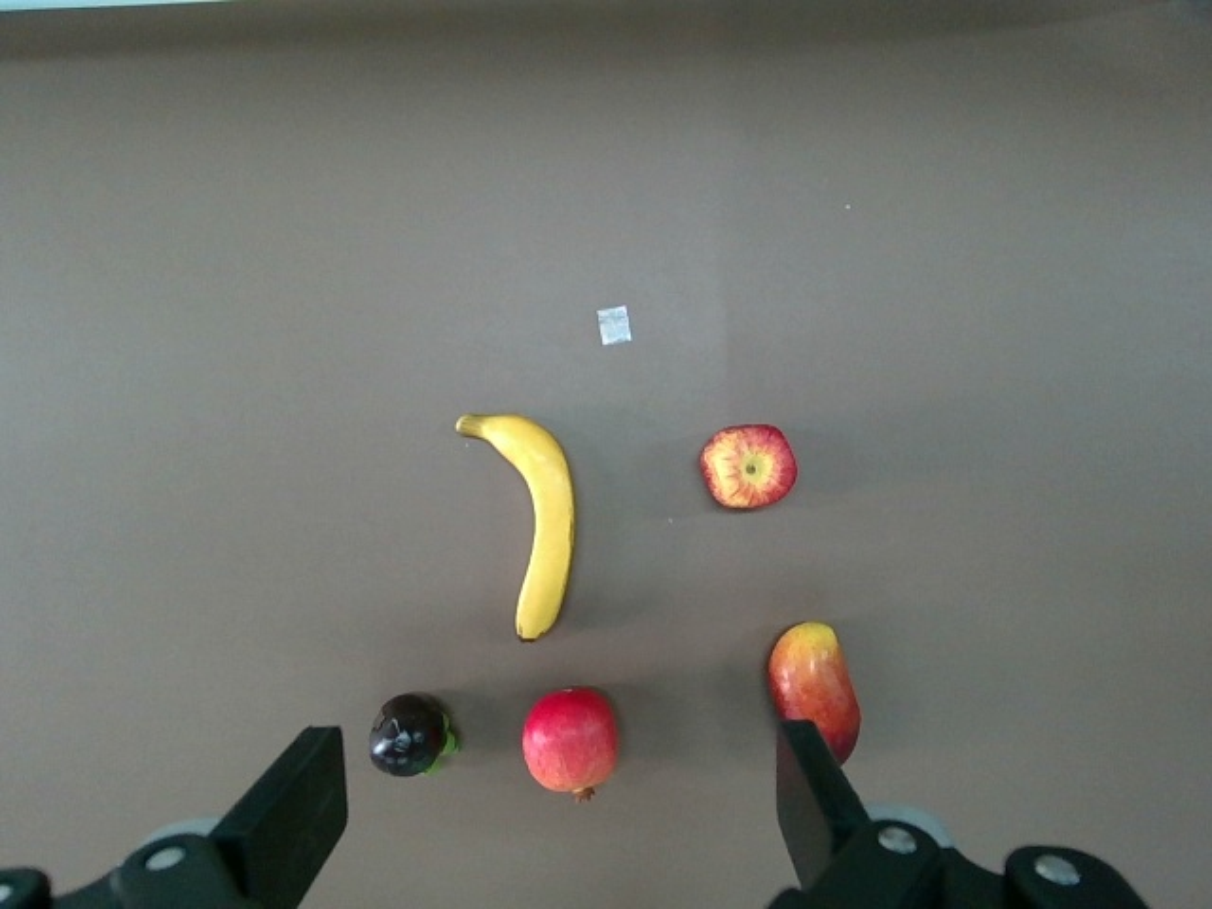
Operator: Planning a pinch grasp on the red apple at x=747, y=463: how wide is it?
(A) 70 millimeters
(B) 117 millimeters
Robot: A
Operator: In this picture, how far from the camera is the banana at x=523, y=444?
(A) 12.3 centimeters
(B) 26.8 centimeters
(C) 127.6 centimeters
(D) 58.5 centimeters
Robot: D
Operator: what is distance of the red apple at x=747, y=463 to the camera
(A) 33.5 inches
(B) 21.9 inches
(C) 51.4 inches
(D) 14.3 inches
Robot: B
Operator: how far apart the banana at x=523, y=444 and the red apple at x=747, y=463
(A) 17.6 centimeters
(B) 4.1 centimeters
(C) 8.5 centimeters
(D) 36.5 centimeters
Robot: A
